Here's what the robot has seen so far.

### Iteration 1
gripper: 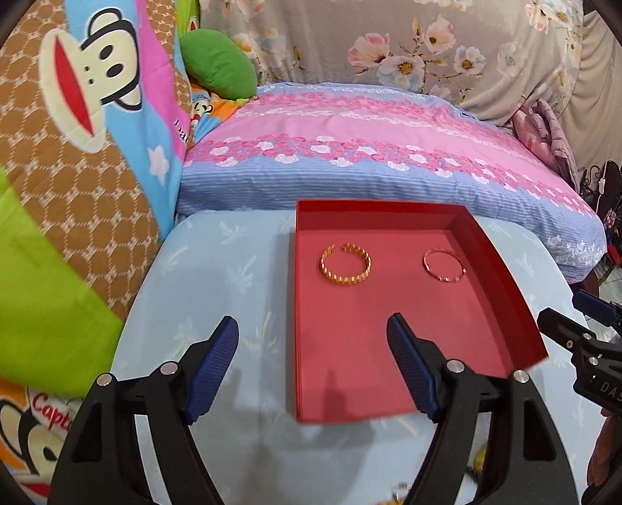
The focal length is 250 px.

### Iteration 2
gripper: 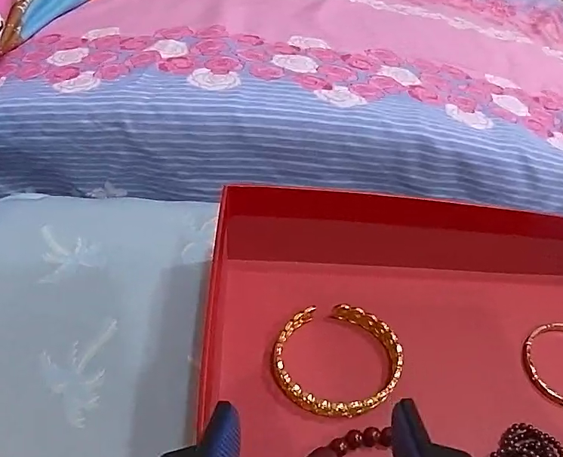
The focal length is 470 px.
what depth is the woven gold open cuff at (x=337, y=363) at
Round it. Estimated at 20 cm.
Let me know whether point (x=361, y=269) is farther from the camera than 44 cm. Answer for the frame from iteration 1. no
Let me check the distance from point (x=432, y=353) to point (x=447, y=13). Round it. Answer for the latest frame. Somewhere around 56 cm.
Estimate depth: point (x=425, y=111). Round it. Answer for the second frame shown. It's 33 cm away.
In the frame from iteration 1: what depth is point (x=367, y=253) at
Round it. The camera is 30 cm from point (x=367, y=253).
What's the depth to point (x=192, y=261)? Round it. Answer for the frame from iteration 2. Depth: 24 cm.
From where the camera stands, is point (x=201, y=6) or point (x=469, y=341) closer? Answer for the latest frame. Point (x=469, y=341), it seems.
